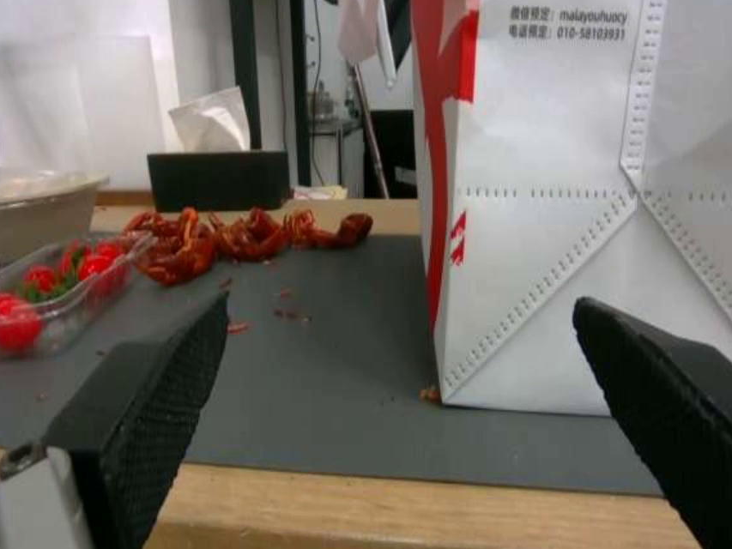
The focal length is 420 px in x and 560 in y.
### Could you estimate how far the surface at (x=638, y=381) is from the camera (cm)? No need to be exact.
9 centimetres or so.

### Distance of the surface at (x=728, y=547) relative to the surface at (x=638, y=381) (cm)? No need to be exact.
3 centimetres

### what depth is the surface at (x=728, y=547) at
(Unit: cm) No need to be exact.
Approximately 7 centimetres.

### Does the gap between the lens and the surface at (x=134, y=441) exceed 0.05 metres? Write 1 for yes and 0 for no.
1

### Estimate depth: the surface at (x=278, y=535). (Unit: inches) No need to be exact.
Close to 7 inches.

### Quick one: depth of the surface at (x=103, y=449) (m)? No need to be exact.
It's about 0.07 metres away.

